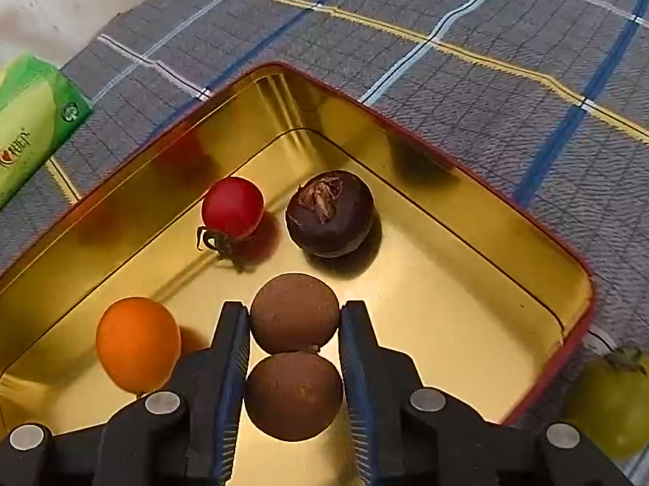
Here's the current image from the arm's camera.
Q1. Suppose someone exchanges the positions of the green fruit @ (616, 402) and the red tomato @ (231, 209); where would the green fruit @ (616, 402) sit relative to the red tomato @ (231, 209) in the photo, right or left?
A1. Left

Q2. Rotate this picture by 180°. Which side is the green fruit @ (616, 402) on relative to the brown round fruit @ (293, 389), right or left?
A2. Left

